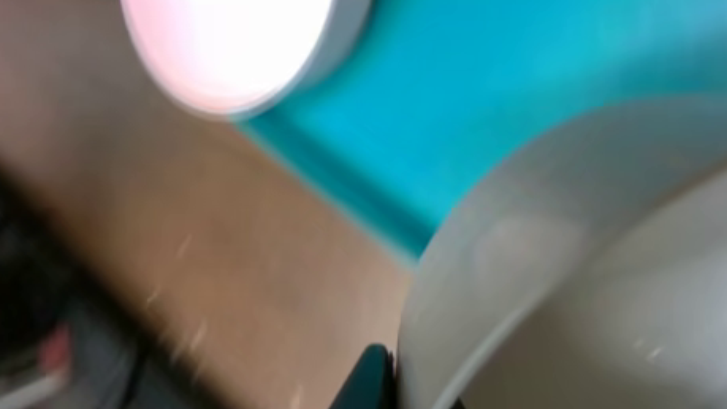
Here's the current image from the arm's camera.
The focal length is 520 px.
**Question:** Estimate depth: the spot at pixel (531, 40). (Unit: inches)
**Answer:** The camera is 7.4 inches from the spot at pixel (531, 40).

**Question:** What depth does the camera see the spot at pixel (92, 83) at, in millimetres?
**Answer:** Its depth is about 353 millimetres.

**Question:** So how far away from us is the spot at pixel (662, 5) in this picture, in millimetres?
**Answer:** The camera is 163 millimetres from the spot at pixel (662, 5).

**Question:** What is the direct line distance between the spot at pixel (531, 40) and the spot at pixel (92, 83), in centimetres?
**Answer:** About 29.6 centimetres.

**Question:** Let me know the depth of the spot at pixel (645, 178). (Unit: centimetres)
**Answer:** That's 6.2 centimetres.

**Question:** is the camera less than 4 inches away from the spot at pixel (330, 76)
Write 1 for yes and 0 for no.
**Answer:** 0

